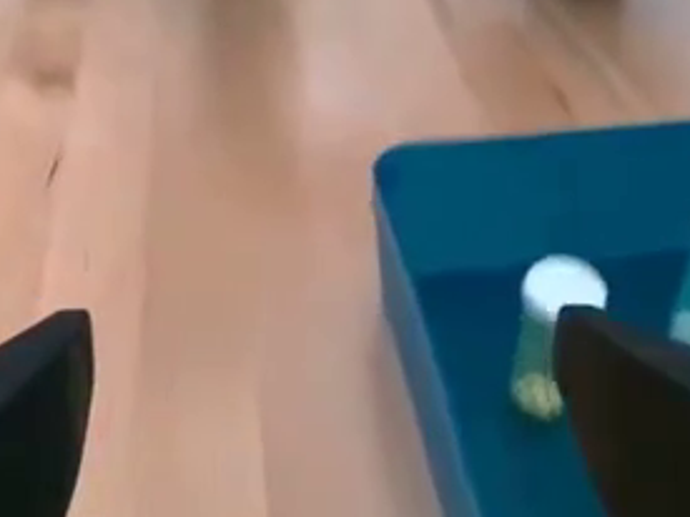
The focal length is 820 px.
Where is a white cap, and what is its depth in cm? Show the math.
Location: (563, 284)
Opposite edges: (522, 296), (597, 276)
Apparent size = √((597 − 522)² + (296 − 276)²) = 78 px
True size ≈ 2.6 cm
Distance from the camera = focal length × true size / apparent size = 820 × 2.6 / 78 = 27.3 cm
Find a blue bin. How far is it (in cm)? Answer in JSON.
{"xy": [498, 202], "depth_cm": 35.0}
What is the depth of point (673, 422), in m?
0.082
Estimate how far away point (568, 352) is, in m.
0.106
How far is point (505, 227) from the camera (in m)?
0.357
